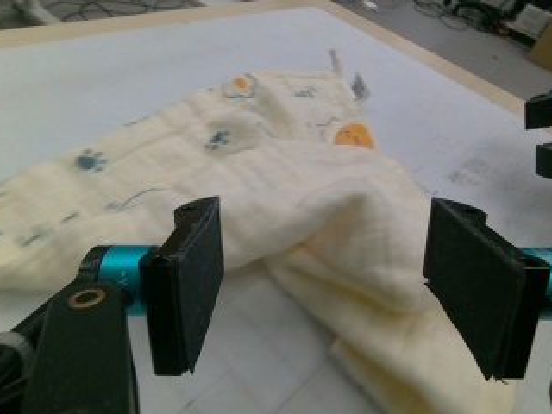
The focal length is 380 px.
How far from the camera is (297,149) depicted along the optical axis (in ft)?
0.646

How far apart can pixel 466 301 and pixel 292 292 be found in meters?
0.105

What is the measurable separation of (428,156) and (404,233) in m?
0.139

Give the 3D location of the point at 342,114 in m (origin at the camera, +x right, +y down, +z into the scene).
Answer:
(0.050, -0.070, 0.281)

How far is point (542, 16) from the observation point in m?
2.533

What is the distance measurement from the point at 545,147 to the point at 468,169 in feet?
0.209

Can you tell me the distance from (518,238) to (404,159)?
9.2 centimetres

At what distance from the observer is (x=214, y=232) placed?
0.093m

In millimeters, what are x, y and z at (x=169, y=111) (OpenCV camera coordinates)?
(-69, -62, 246)

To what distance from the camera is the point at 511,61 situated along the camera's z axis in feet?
7.768

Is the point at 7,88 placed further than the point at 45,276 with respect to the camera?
Yes

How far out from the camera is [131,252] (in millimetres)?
82

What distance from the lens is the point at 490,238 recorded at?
0.077 m

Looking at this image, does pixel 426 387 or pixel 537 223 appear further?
pixel 537 223

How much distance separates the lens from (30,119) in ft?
0.759

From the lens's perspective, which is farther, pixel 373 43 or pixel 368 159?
pixel 373 43

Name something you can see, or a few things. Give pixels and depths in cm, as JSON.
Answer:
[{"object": "cloth", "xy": [302, 199], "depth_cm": 17.2}]

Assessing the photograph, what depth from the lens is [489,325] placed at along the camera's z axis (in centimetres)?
7.3
